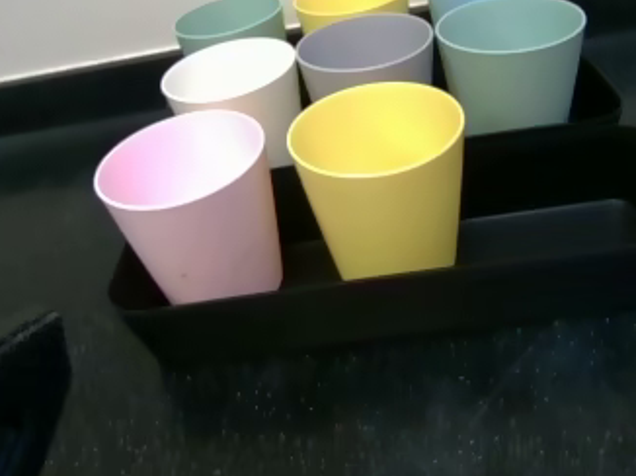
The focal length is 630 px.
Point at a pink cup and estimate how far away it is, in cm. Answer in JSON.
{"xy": [219, 237], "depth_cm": 26.2}
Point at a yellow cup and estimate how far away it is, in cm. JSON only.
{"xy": [375, 139], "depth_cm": 30.0}
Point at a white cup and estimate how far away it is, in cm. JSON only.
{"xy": [262, 90], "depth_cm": 32.2}
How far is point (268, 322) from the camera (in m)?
0.268
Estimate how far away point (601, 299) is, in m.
0.260
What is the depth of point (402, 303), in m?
0.261
